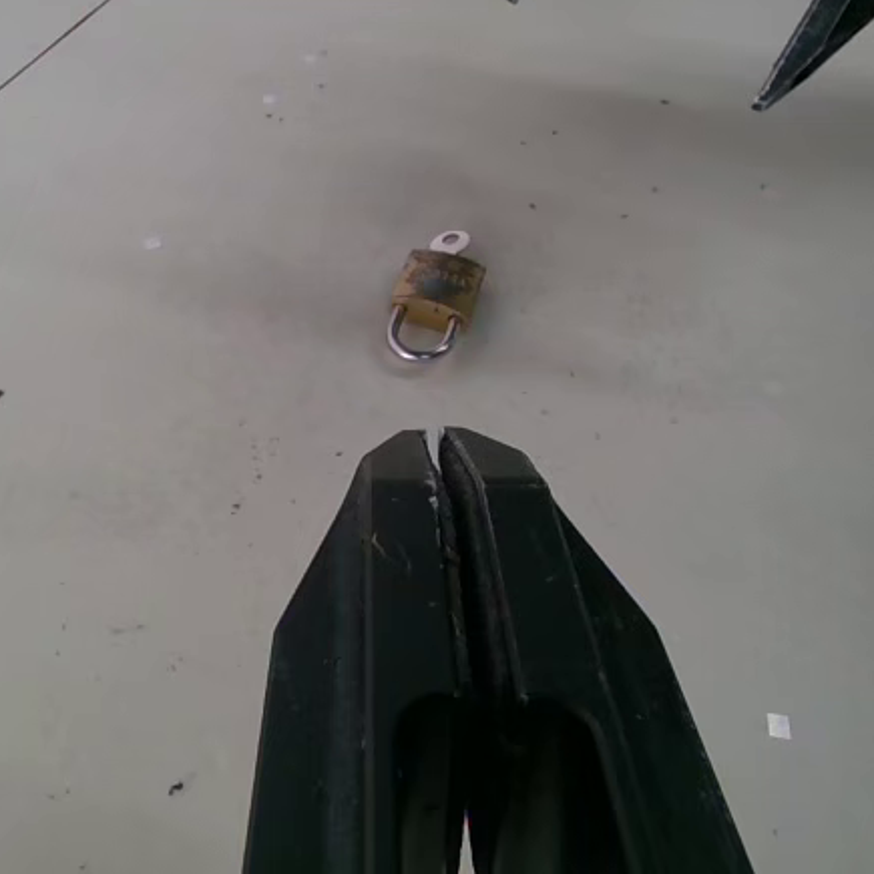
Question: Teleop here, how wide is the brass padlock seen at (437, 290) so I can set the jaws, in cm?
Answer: 2.2 centimetres wide.

